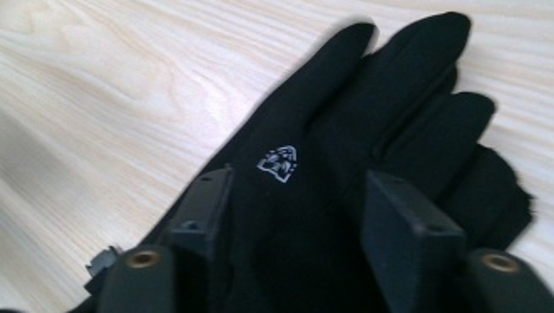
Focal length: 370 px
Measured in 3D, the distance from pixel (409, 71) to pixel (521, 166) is 0.059m.
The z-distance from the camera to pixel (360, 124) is 0.139m.
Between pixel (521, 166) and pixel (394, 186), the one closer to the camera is pixel (394, 186).
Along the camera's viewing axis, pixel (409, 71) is 0.149m out.
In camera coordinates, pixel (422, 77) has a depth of 0.146m.
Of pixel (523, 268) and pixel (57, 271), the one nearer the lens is pixel (523, 268).
